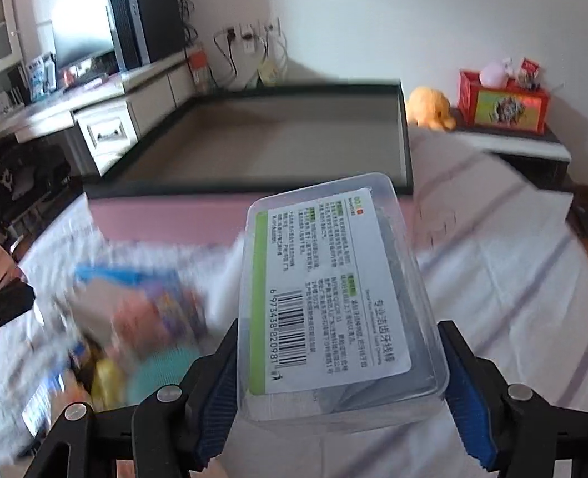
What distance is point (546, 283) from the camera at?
18.5 cm
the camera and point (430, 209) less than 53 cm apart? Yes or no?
Yes
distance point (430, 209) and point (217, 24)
140.3 cm
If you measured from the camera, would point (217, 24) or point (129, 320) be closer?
Point (129, 320)
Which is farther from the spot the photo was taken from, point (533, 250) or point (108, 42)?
Point (108, 42)
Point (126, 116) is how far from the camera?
101.2 cm
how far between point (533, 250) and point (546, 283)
3.3 cm
